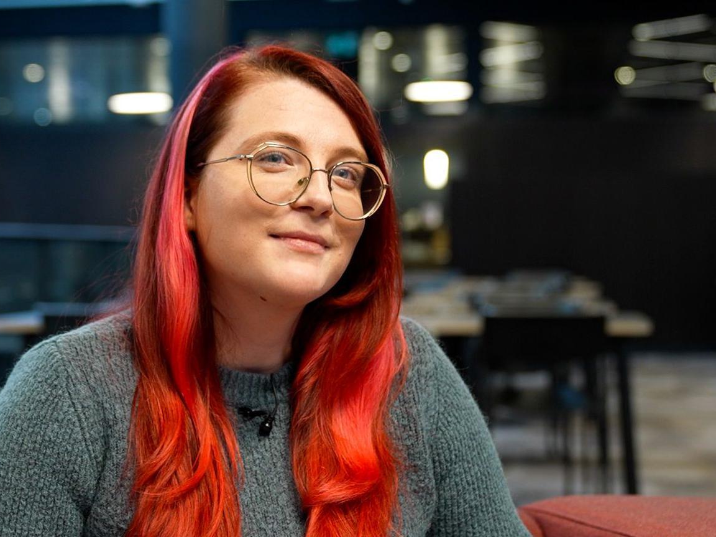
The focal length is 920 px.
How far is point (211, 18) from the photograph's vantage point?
356cm

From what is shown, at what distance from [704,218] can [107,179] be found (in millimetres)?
7387

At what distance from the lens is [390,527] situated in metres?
1.20

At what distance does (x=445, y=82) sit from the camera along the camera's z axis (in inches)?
361

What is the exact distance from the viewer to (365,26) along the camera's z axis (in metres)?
7.84

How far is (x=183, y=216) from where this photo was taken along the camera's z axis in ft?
3.80

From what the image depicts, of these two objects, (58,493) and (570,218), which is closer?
(58,493)

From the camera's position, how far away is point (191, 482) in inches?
42.3

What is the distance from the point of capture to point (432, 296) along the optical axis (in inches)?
215

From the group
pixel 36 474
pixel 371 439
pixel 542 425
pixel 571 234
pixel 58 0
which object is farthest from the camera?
pixel 571 234

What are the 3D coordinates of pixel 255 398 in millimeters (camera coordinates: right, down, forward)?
(-136, 172, 1217)

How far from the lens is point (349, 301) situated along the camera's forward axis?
4.29ft

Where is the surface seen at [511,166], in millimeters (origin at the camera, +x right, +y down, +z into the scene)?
(1816, -1208, 10969)

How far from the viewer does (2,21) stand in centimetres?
768

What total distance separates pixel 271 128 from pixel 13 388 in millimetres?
440

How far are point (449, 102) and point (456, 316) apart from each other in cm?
744

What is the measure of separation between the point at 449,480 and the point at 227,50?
2.33ft

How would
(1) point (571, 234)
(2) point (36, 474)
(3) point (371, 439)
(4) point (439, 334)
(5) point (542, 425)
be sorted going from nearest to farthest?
(2) point (36, 474), (3) point (371, 439), (4) point (439, 334), (5) point (542, 425), (1) point (571, 234)

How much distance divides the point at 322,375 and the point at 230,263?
0.22 m

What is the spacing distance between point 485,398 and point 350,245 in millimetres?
2907

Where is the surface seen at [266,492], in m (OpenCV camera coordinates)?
(-0.12, 0.28, 1.16)

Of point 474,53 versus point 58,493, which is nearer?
point 58,493

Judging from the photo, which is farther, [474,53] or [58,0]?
[474,53]
